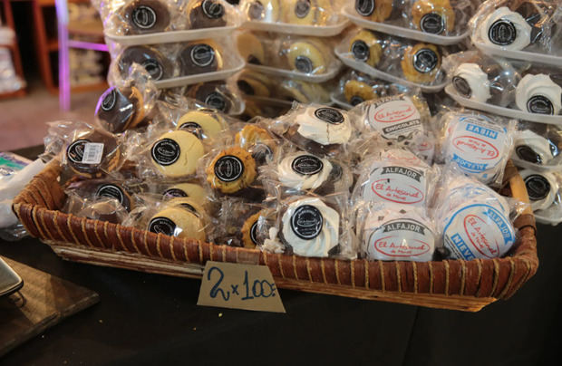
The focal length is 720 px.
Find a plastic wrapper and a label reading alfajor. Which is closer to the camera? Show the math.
Plastic wrapper: pixel (177, 62), depth ≈ 99.3 cm
Label reading alfajor: pixel (478, 233), depth ≈ 74.1 cm
Depths: 74.1 < 99.3
Answer: label reading alfajor
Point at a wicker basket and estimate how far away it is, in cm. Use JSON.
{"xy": [282, 266], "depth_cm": 71.1}
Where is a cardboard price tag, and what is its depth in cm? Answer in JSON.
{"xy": [239, 287], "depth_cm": 72.3}
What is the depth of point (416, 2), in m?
0.971
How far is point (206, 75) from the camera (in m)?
1.006
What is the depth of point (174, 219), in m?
0.763
